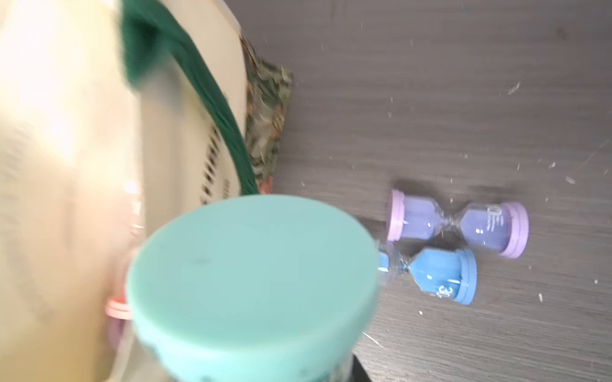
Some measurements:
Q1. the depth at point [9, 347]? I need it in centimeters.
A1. 20.3 centimeters

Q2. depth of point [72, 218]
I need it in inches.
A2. 9.7 inches

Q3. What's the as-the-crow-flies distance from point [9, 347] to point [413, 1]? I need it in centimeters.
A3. 44.7 centimeters

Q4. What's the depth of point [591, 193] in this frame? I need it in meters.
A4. 0.280 meters

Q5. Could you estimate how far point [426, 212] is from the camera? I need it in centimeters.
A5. 27.5 centimeters

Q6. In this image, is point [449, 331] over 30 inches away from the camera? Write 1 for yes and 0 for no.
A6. 0

